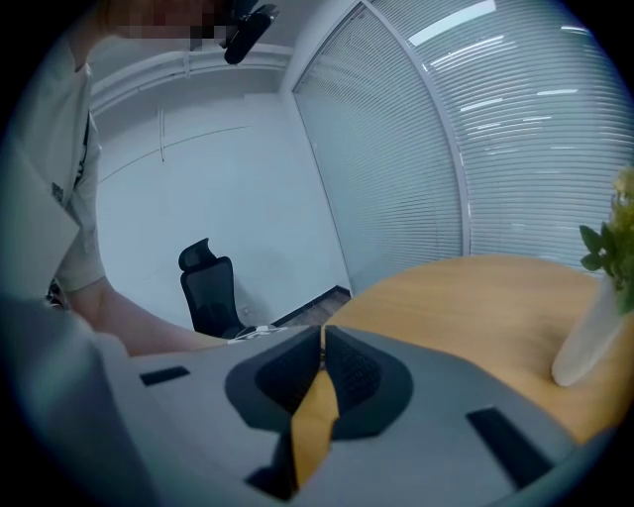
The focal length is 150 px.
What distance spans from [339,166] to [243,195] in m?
0.89

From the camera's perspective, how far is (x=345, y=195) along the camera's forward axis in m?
1.18

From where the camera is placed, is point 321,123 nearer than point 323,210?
Yes

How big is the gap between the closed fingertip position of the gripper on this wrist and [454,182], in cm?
84.5

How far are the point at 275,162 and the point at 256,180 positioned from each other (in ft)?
0.91

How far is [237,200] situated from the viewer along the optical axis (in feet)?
4.02

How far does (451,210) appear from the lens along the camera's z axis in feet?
1.93

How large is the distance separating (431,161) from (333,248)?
1.19 metres

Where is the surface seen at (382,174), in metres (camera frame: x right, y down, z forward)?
(0.382, -0.484, 0.827)

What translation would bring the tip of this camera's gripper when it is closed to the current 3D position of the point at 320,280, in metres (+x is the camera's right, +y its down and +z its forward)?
(0.001, 0.280, 1.662)

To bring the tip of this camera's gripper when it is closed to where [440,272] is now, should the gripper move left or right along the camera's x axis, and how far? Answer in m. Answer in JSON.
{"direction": "right", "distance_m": 0.457}

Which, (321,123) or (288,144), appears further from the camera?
(288,144)

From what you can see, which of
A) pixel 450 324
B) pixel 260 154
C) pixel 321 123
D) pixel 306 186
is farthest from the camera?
pixel 306 186

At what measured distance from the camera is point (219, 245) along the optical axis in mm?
1203

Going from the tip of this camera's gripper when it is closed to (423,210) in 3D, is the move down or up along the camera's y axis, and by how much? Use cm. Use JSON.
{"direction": "up", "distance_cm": 28.8}

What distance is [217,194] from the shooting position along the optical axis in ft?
3.72

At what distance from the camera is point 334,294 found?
1898 mm

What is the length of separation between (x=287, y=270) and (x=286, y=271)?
15mm

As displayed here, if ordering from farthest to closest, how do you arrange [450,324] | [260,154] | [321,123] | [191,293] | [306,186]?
[306,186] > [260,154] > [321,123] > [191,293] > [450,324]

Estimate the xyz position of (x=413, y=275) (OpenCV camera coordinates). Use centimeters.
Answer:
(35.8, 8.8, 52.2)

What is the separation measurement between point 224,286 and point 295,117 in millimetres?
1648

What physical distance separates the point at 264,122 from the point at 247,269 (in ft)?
5.02

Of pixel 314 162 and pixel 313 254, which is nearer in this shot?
pixel 314 162

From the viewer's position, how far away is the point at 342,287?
5.868 feet

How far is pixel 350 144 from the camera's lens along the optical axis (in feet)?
2.96

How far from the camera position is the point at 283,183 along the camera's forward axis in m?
1.41

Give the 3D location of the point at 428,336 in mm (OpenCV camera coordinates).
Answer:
(250, 194, 278)
